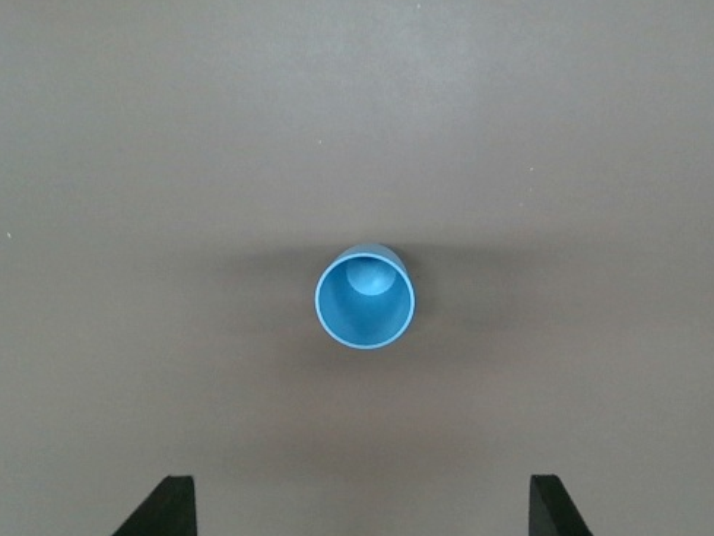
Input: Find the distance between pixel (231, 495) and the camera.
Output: 616 mm.
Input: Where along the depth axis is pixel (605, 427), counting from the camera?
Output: 568 mm.
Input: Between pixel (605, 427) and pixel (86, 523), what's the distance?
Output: 570 mm.
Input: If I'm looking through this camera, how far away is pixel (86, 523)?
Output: 637 mm.
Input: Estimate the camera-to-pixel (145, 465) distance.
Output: 613 mm.
